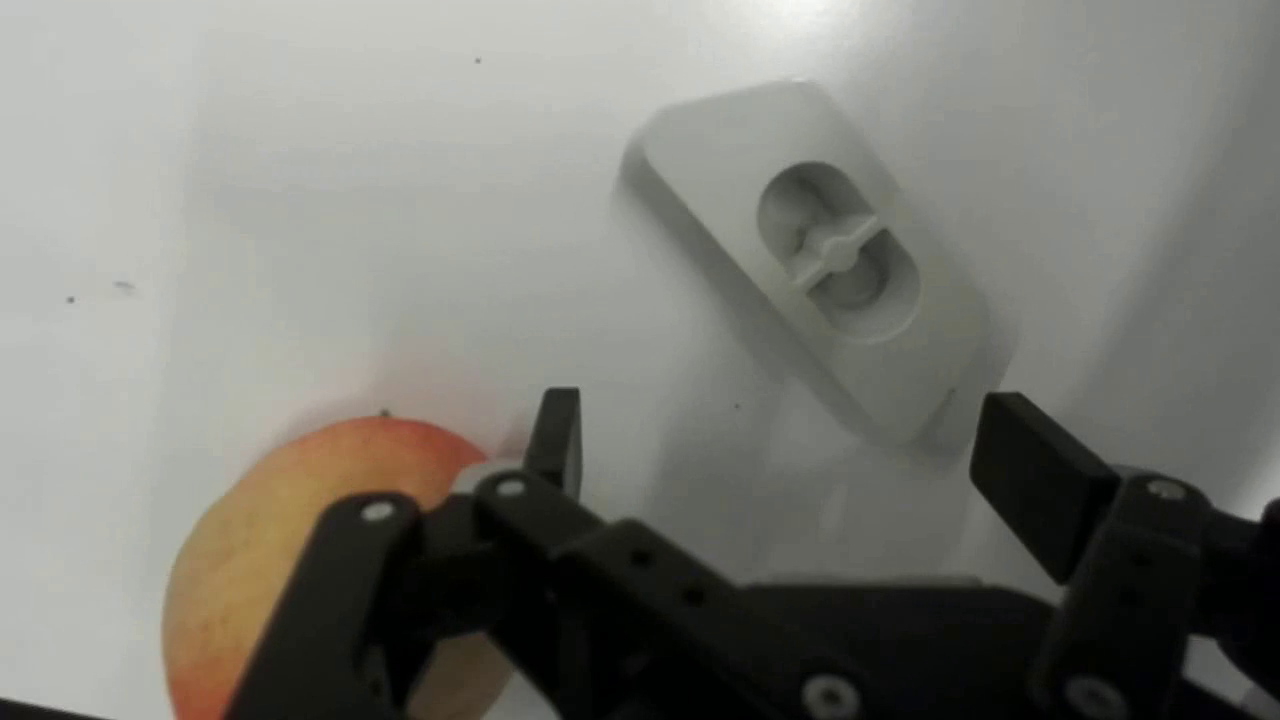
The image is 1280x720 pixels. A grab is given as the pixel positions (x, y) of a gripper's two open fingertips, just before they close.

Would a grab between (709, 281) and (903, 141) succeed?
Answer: Yes

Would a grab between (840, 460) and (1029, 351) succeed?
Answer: No

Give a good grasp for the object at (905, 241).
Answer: [[727, 328], [938, 152]]

